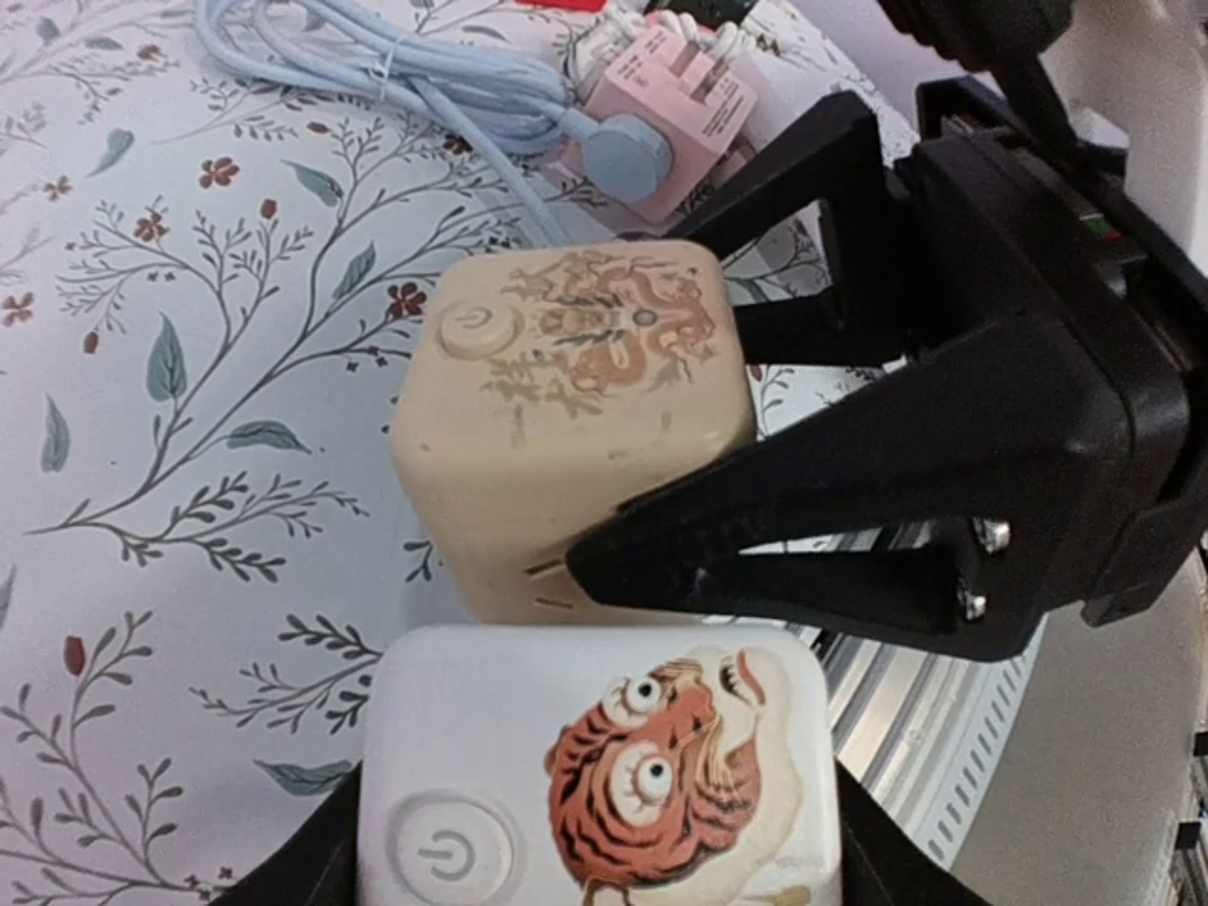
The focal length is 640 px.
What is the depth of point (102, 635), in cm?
14.4
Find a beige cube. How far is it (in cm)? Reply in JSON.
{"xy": [576, 378], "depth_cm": 9.6}
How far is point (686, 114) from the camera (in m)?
0.240
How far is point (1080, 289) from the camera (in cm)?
6.4
